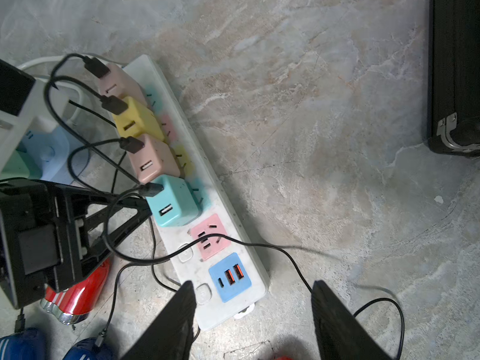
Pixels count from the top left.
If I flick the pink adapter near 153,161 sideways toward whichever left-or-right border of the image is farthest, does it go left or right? Right
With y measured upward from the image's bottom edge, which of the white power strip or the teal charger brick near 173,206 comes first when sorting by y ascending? The white power strip
